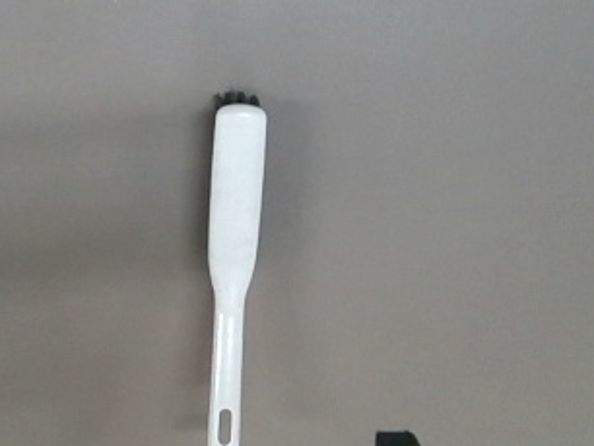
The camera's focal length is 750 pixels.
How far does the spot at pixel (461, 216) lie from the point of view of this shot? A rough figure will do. Approximately 0.65 m.
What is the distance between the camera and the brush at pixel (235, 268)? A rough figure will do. Approximately 0.59 m.
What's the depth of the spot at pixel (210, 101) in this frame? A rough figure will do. Approximately 0.60 m.
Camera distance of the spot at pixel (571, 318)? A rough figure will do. Approximately 0.69 m.
